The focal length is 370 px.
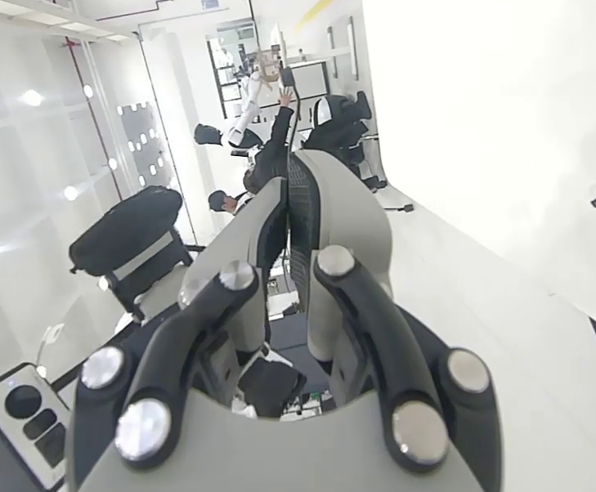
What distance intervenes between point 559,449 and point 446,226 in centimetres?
100.1

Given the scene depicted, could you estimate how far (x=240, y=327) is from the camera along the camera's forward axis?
89 millimetres

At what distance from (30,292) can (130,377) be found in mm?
5917

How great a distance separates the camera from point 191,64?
6398mm

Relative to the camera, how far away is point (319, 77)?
141.82 inches

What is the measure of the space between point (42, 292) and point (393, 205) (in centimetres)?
482.0

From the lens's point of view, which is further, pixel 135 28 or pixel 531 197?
pixel 135 28

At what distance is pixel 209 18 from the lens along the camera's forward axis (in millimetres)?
6090

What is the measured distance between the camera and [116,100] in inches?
259.23

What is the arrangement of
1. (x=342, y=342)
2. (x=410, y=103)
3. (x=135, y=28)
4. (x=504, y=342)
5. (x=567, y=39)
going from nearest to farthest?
1. (x=342, y=342)
2. (x=567, y=39)
3. (x=410, y=103)
4. (x=504, y=342)
5. (x=135, y=28)

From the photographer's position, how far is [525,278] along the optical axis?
4.985 feet

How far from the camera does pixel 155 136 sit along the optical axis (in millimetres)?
6886

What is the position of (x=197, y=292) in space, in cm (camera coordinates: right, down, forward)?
(-2.3, 0.9, 8.4)

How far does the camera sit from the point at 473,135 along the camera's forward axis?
38.9 centimetres

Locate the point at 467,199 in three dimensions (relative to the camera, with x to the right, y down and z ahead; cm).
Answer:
(20.4, -6.2, 44.2)

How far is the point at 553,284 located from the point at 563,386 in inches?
56.88

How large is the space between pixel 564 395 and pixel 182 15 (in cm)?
735.7

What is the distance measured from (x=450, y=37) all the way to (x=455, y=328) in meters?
2.182

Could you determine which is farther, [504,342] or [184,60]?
[184,60]

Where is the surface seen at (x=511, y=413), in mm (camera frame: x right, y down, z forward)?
(993, 742, 1939)

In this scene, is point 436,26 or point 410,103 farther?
point 410,103

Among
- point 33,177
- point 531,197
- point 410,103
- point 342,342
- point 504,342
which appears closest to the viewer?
point 342,342

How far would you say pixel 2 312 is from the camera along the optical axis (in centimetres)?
447.8
